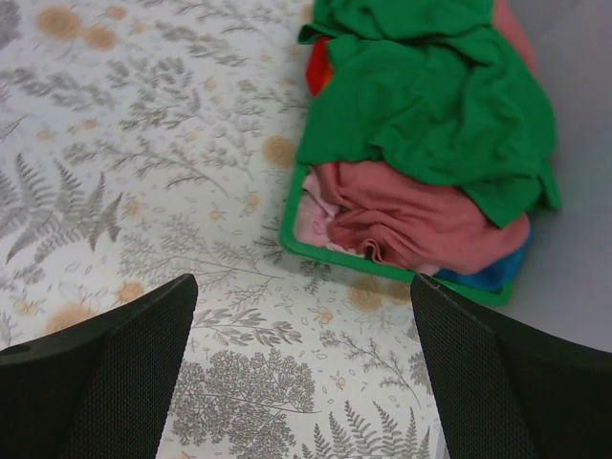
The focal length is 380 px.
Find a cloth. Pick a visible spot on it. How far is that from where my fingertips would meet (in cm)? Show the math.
Where the fingertips would meet: pixel (302, 282), depth ≈ 14.9 cm
Cloth: pixel (430, 95), depth ≈ 31.7 cm
Forward = object depth − fingertip depth = 31.7 − 14.9 = 16.8 cm
Right of the fingertips ≈ 10.7 cm
Down from the fingertips ≈ -13.7 cm
Total distance = √(forward² + right² + down²) = √(16.8² + 10.7² + (-13.7)²) = 24.2 cm
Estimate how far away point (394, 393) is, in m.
0.39
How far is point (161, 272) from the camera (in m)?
0.35
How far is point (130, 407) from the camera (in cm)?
9.4
